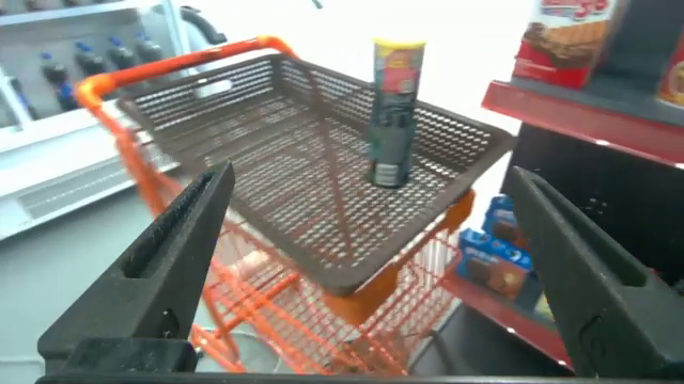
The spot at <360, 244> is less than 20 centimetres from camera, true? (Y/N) N
